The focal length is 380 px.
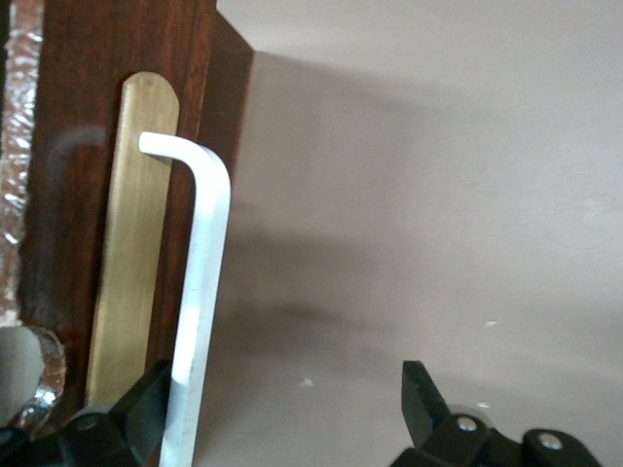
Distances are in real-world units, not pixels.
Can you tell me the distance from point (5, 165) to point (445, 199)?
0.22 m

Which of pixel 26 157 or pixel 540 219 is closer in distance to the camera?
pixel 26 157

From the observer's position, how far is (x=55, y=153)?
0.361 feet

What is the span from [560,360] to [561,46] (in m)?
0.19

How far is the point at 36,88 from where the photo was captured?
102 millimetres

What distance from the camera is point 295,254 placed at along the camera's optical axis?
276 mm

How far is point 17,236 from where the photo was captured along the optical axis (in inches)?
4.09

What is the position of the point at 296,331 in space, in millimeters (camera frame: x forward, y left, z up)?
(279, 13, -69)

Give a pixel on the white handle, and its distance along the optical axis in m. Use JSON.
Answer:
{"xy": [200, 292], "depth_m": 0.128}

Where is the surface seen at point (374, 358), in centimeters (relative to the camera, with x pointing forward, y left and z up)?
(26.4, -4.2, -8.5)

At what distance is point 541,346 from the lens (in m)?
0.23

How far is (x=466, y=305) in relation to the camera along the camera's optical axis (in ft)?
0.81

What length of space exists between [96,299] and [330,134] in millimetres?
186

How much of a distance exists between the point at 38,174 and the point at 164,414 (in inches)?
3.52

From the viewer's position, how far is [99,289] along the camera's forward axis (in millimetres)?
131

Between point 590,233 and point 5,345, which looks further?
point 590,233

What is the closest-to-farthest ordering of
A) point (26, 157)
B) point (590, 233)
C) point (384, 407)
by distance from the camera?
point (26, 157) < point (590, 233) < point (384, 407)

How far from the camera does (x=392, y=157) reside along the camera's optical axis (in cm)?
25.5
